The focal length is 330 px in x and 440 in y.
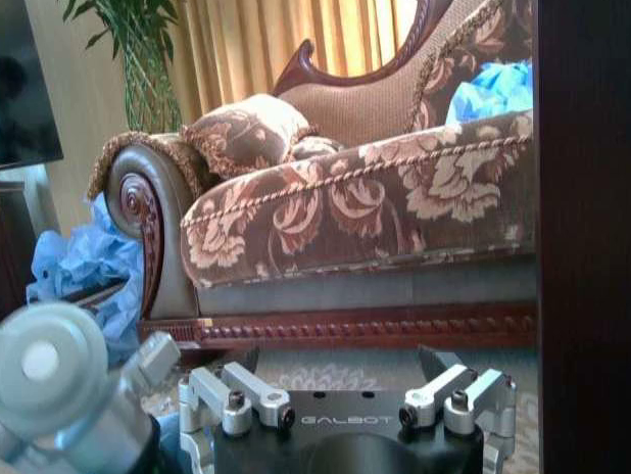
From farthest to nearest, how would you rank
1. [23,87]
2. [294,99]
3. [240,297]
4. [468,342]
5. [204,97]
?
[204,97]
[23,87]
[294,99]
[240,297]
[468,342]

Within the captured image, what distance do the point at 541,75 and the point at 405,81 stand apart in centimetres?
126.4

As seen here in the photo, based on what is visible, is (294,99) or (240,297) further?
(294,99)

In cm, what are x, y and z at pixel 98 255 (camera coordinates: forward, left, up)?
(143.7, 93.7, -6.2)

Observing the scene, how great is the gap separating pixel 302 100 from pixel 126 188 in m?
0.955

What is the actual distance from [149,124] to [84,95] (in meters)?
0.531

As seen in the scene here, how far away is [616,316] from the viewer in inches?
15.94

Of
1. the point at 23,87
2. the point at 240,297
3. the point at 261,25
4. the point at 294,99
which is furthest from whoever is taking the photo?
the point at 261,25

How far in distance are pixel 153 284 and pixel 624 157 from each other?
1.159 metres

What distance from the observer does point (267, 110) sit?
1245mm

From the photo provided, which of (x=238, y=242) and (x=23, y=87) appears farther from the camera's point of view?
(x=23, y=87)

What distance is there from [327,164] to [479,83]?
613mm

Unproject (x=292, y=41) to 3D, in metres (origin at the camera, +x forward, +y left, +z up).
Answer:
(2.371, 0.162, 1.038)

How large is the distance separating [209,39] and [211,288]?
83.63 inches

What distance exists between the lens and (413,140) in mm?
762

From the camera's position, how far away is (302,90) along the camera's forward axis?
174.7 cm

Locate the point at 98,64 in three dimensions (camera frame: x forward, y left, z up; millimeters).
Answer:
(2397, 1554, 924)

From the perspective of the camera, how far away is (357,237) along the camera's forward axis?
774 mm

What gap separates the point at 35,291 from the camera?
1.484 meters

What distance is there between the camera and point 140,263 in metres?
1.437

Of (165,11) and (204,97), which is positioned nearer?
(165,11)

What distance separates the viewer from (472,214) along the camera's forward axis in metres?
0.689

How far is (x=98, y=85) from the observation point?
2408 millimetres
